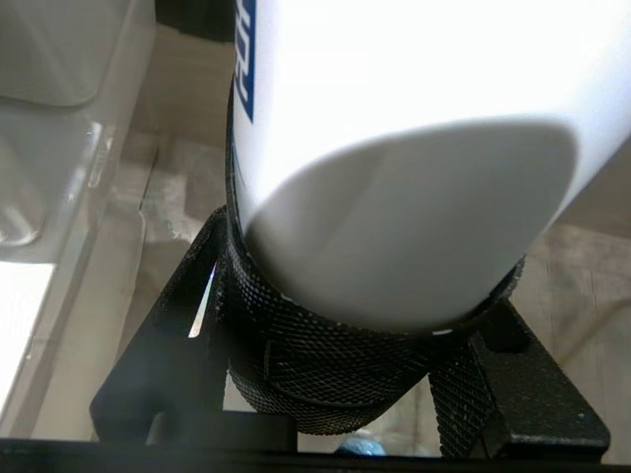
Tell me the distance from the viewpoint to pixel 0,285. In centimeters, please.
21.3 centimetres
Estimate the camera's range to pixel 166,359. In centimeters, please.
7.5 centimetres
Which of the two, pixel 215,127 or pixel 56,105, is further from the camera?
pixel 215,127
